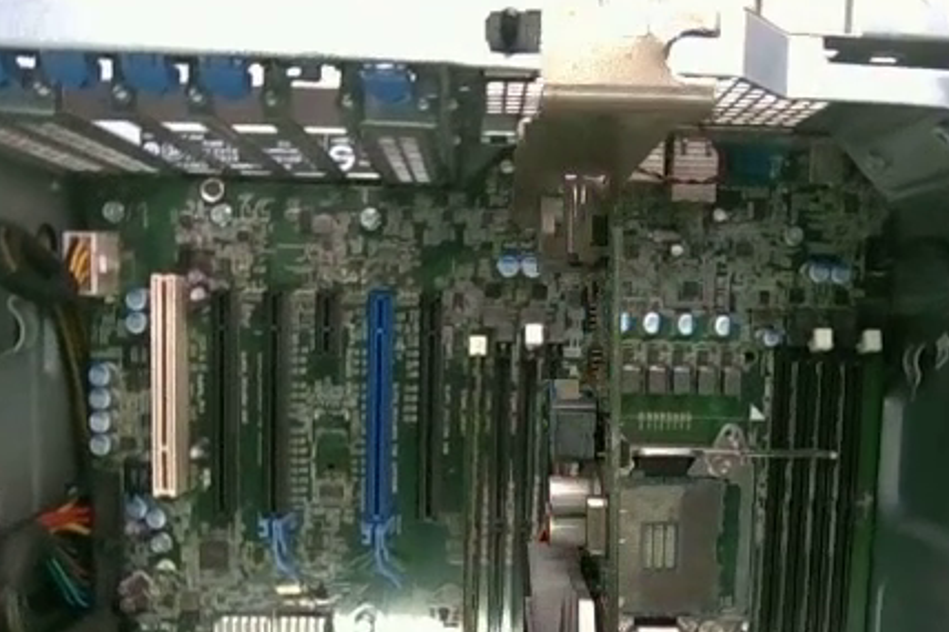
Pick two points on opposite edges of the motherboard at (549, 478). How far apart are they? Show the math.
True size ≈ 30.5 cm
Endpoints: (125, 500), (871, 463)
Apparent size = √((871 - 125)² + (500 - 463)²) = 747 px
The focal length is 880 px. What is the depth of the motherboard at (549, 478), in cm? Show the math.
Distance from the camera = focal length × true size / apparent size = 880 × 30.5 / 747 = 35.9 cm
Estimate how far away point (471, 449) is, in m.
0.353
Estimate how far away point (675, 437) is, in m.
0.359
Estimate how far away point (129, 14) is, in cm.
19.2
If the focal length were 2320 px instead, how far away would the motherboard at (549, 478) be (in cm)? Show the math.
Distance from the camera = focal length × true size / apparent size = 2320 × 30.5 / 747 = 94.7 cm
